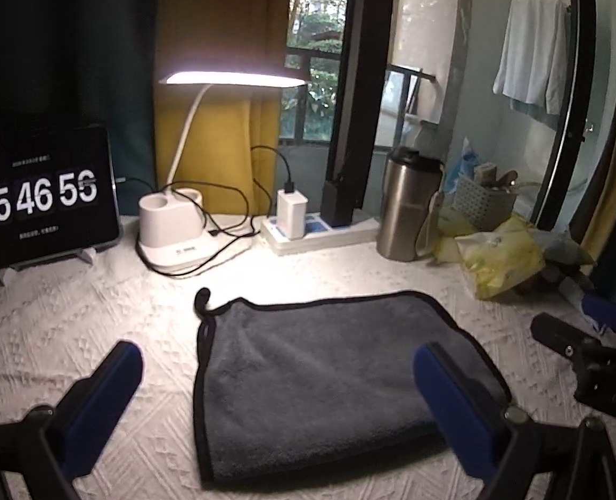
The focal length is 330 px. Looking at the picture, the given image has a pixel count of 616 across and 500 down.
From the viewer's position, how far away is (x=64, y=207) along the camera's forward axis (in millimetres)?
355

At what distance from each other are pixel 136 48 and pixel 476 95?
2.424m

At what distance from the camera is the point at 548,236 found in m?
0.462

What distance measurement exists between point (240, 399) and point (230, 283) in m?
0.175

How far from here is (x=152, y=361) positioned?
0.270m

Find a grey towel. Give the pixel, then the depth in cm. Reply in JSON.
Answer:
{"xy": [321, 378], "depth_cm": 27.7}

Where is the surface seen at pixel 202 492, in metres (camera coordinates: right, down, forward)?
(-0.071, 0.175, 0.178)

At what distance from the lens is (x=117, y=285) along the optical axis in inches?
13.57

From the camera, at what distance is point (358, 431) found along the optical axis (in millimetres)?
221

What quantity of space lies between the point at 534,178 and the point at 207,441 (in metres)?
2.615

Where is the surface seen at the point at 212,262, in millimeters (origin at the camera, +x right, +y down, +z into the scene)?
(-128, 17, 423)

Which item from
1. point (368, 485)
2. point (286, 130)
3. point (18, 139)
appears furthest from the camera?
point (286, 130)

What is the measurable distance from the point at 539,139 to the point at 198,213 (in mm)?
2492

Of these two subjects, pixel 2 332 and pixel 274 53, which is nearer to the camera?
pixel 2 332

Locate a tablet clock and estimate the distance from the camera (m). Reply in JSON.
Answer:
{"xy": [39, 200], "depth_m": 0.331}

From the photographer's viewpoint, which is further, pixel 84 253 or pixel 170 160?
pixel 170 160

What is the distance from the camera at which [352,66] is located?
548mm

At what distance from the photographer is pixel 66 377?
0.735 ft

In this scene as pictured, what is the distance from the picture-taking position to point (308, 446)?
0.206 metres

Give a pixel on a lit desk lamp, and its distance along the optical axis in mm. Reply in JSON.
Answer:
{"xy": [182, 229], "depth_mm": 425}
